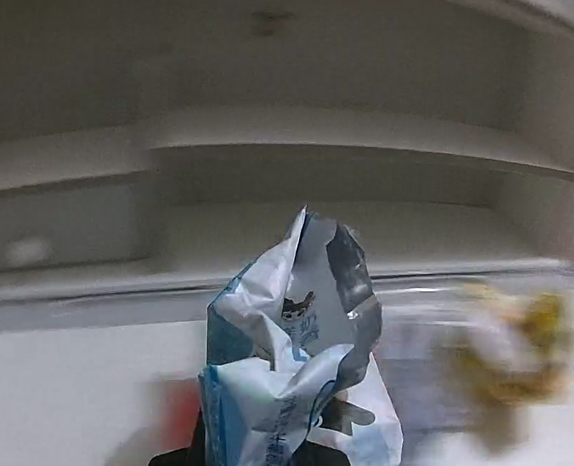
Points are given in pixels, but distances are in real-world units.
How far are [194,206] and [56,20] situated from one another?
277mm

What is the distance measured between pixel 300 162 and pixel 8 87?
1.167 ft

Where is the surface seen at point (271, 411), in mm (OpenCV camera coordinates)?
(-3, 36, 83)

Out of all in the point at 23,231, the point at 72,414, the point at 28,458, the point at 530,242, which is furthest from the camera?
the point at 530,242

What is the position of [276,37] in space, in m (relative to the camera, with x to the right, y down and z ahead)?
(-0.006, -0.220, 0.452)

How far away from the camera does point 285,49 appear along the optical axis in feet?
1.515

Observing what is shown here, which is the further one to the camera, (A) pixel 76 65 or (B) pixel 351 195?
(B) pixel 351 195

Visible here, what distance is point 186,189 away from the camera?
501 mm

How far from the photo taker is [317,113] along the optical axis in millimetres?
473

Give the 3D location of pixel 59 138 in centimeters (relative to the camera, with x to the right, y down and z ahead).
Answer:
(-24.7, -11.4, 43.2)

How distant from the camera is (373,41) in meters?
0.475

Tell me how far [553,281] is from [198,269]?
42.2cm

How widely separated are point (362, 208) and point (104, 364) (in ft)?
1.238

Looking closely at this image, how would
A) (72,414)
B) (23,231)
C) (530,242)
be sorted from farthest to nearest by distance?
(530,242), (23,231), (72,414)

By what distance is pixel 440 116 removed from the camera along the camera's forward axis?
0.536m

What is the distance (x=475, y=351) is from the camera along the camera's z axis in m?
0.275

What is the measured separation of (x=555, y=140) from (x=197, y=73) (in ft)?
1.478

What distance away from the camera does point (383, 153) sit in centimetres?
40.8

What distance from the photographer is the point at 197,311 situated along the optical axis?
368 mm

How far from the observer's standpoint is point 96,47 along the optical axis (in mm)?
411

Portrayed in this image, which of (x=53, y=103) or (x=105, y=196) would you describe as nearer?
(x=105, y=196)

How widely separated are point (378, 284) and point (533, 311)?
6.17 inches

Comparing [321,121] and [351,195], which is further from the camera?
[351,195]
